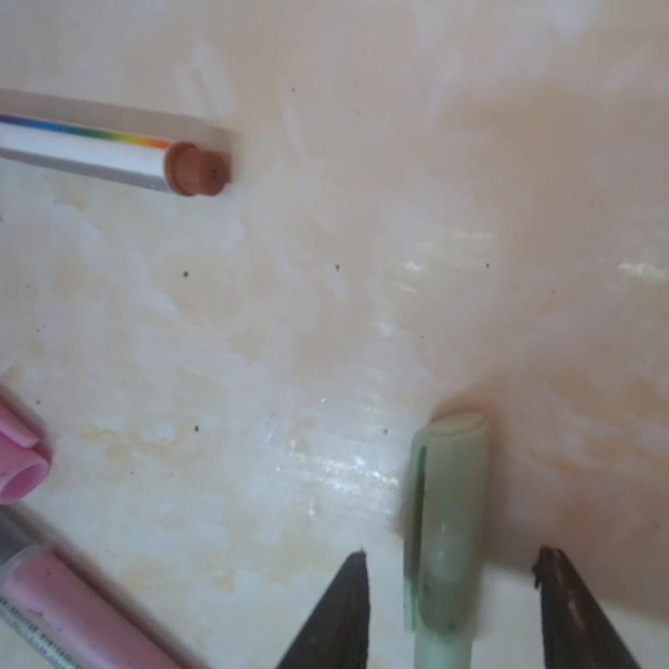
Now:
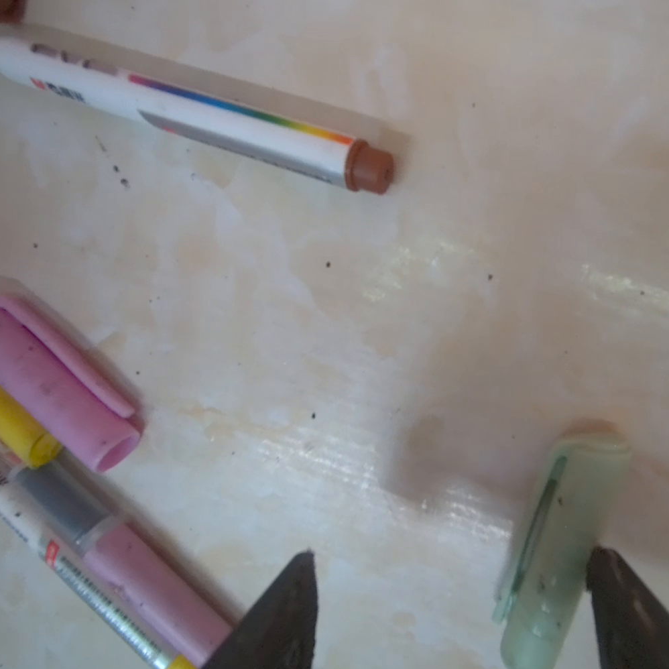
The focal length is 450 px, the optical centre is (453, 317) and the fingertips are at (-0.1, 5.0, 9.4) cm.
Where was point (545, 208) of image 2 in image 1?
[379, 188]
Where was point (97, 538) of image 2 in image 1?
[16, 567]
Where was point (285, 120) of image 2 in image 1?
[108, 134]
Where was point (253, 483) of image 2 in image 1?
[154, 501]
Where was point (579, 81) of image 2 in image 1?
[391, 48]
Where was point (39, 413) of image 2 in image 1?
out of view
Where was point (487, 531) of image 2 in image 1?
[377, 532]
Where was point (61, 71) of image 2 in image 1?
out of view
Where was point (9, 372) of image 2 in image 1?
out of view
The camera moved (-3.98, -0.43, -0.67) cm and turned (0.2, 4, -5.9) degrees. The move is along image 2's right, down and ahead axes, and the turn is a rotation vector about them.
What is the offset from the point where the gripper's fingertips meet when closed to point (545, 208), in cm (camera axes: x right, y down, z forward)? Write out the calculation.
Match in image 1: (379, 188)
Lens distortion: small
Corrected for the turn = (379, 188) rotated by (-0.2, -4, 5.9) degrees = (360, 179)
Shift in x = 360 - 545 = -185 px
Pixels from centre = 360 - 453 = -93 px
Depth = (focal length · move right - pixels from centre · move ahead) / shift = (450 · (-3.98) - (-93) · (-0.67)) / (-185) = (-1791 - 62.31) / (-185) = -1853.31 / (-185) = 10.0 cm
Right of the camera = (x - centre x) · depth / focal length = (545 - 453) · 10.0 / 450 = 2.0 cm
Down from the camera = (y - centre y) · depth / focal length = (208 - 317) · 10.0 / 450 = -2.4 cm
Offset = (right, down, depth) - fingertips = (2.0, -2.4, 10.0) - (-0.1, 5.0, 9.4) = (2.1, -7.4, 0.6) cm
Between the fingers? no
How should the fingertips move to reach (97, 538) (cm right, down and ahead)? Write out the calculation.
Match in image 1: (16, 567)
Lens distortion: small
Corrected for the turn = (16, 567) rotated by (-0.2, -4, 5.9) degrees = (-77, 537)
Shift in x = -77 - 97 = -174 px
Pixels from centre = -77 - 453 = -530 px
Depth = (focal length · move right - pixels from centre · move ahead) / shift = (450 · (-3.98) - (-530) · (-0.67)) / (-174) = (-1791 - 355.1) / (-174) = -2146.1 / (-174) = 12.3 cm
Right of the camera ≈ -9.8 cm
Down from the camera ≈ 5.7 cm
Offset = (right, down, depth) - fingertips = (-9.8, 5.7, 12.3) - (-0.1, 5.0, 9.4) = (-9.7, 0.7, 2.9) cm
Between the fingers? no
